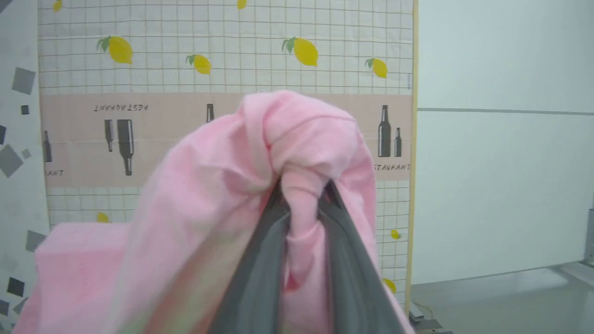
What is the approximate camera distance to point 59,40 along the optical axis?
698mm

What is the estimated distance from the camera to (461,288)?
105.8 centimetres

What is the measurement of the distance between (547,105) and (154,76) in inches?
66.91

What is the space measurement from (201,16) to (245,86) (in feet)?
0.86

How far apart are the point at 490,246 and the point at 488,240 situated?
3.5cm

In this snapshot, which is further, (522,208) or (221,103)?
(522,208)

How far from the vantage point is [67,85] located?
28.12 inches

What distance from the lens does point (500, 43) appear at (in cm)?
98.9

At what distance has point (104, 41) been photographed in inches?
28.01

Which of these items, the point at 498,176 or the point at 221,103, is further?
the point at 498,176

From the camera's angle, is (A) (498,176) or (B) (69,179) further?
(A) (498,176)

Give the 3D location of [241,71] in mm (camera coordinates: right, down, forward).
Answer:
(-174, -286, 754)

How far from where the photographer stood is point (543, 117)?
1.03 meters

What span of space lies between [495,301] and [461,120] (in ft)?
2.82

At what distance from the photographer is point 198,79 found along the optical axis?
2.445 ft

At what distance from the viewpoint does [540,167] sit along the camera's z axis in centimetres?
104.1

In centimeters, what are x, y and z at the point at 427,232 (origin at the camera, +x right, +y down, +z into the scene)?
(60.9, 33.9, 102.4)

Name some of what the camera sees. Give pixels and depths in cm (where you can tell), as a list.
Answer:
- pink garment (209,195)
- lemon-print panel (231,46): 74.6 cm
